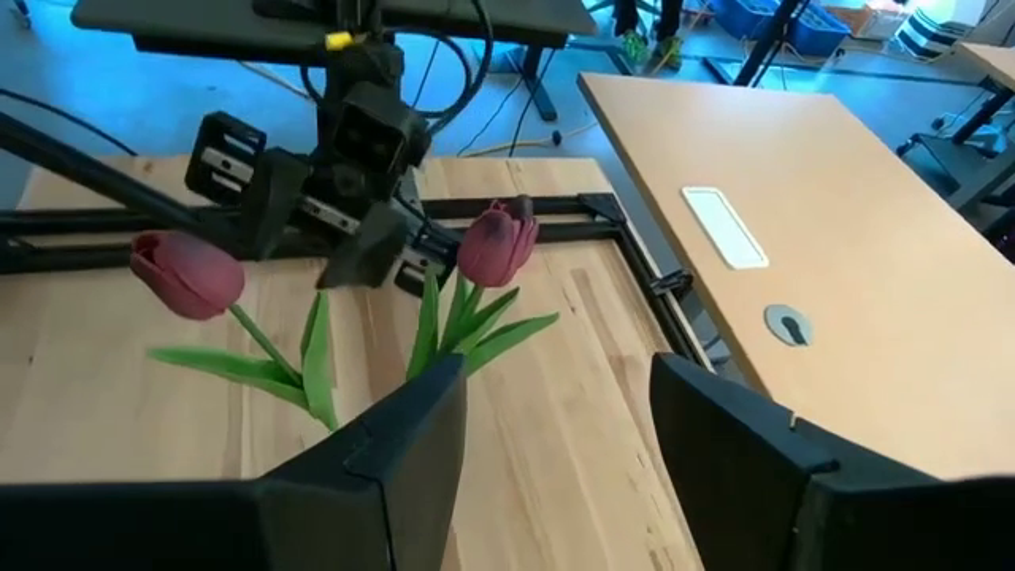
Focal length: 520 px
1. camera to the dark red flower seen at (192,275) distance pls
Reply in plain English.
From the viewpoint of this photo, the dark red flower seen at (192,275) is 22.6 centimetres away.
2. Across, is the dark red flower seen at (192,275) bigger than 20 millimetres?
Yes.
